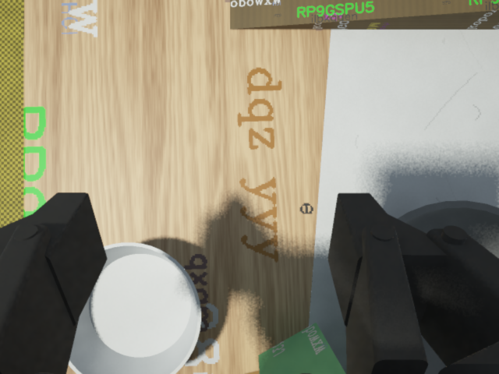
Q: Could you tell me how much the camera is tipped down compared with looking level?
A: about 87°
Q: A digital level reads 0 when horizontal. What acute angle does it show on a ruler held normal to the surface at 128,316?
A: about 90°
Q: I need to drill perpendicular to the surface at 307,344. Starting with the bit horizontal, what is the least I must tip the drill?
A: about 0°
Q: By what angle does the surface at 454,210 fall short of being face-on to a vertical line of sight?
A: about 67°
